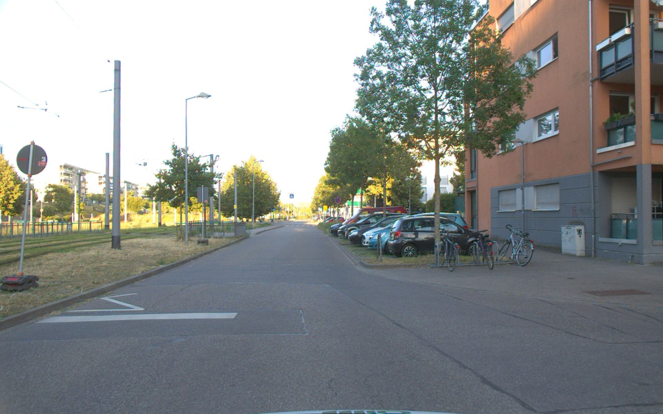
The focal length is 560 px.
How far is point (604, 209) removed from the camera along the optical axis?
18635 millimetres

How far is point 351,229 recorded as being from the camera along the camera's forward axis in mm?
32533

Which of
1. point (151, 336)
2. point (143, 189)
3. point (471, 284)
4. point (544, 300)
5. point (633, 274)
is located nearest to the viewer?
point (151, 336)

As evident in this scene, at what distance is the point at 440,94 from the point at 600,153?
561cm

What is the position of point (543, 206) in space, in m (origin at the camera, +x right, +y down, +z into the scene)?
(8.70, 0.12, 23.46)

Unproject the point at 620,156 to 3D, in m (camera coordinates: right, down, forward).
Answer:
(8.84, -1.40, 17.40)

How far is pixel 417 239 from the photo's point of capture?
20.2m

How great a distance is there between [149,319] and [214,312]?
104 centimetres

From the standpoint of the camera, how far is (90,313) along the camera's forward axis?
9.17 meters

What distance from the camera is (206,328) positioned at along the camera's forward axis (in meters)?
7.81

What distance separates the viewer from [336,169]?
1975 inches

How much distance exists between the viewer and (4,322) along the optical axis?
781 centimetres

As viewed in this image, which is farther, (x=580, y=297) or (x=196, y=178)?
(x=196, y=178)

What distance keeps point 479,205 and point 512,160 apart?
5581 millimetres

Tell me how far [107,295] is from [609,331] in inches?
369

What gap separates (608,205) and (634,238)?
1899mm

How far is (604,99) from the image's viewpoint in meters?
18.7

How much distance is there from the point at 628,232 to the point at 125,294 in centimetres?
1483

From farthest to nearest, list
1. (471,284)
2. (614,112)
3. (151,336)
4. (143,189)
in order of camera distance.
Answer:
(143,189), (614,112), (471,284), (151,336)

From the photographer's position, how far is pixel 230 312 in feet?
29.7

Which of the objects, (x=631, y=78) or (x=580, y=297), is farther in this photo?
(x=631, y=78)

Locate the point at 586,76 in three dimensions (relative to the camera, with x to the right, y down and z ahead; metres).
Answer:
(8.74, -4.25, 19.56)

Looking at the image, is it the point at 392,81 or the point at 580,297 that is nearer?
the point at 580,297
